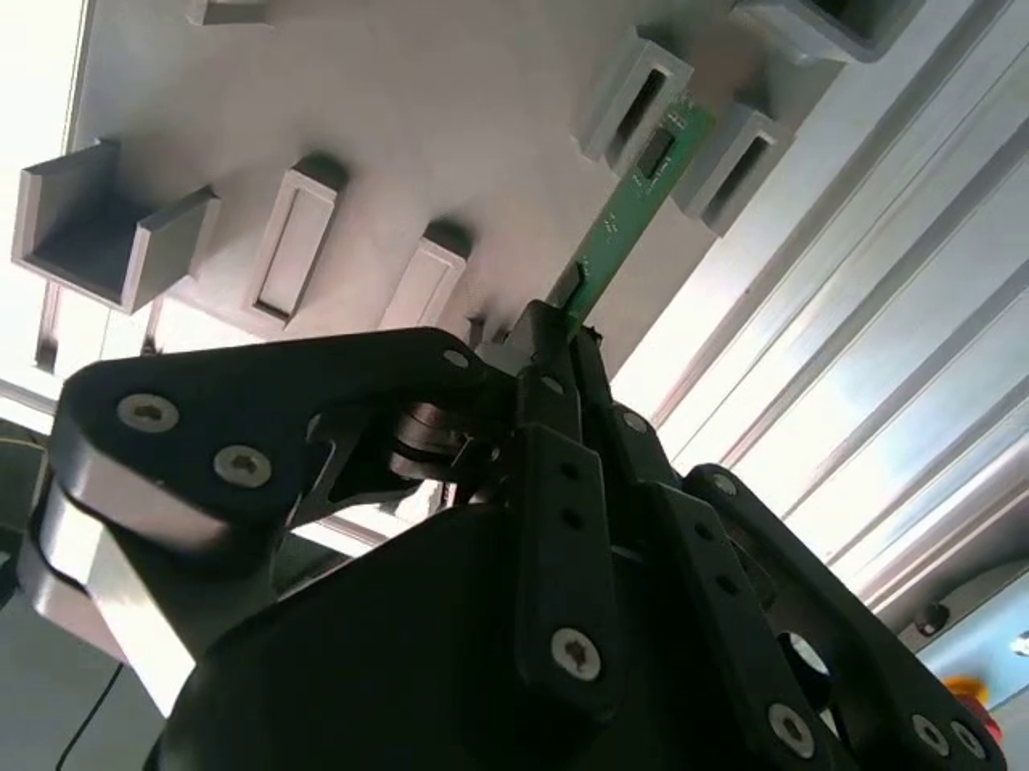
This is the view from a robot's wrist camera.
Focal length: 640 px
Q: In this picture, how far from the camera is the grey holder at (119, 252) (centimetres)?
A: Roughly 21.2 cm from the viewpoint.
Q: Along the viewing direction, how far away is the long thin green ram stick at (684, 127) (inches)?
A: About 5.9 in.
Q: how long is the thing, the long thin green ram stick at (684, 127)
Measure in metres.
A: It measures roughly 0.057 m.
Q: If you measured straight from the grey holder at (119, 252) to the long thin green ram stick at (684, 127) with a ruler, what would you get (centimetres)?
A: 18.4 cm
